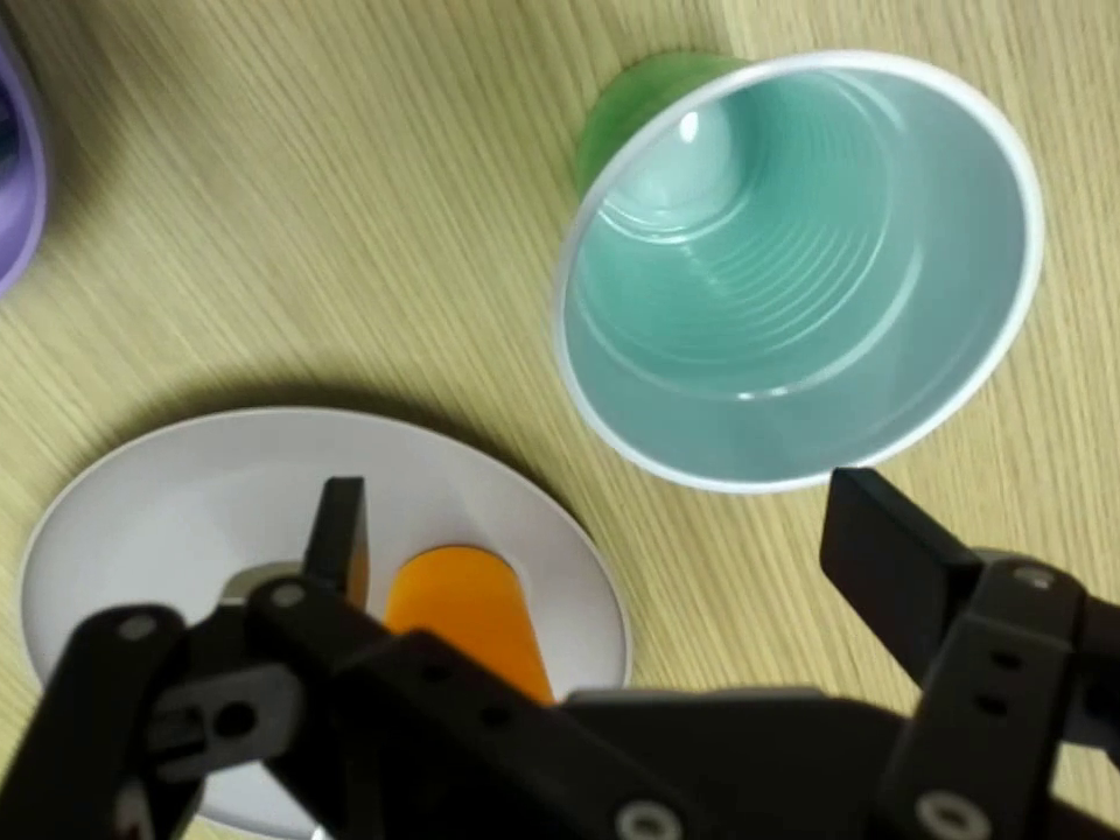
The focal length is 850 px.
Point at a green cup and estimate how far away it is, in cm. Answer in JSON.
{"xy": [798, 266], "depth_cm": 23.3}
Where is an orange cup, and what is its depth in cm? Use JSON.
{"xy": [456, 596], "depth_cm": 32.2}
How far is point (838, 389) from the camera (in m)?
0.20
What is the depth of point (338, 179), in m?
0.28
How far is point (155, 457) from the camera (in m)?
0.33
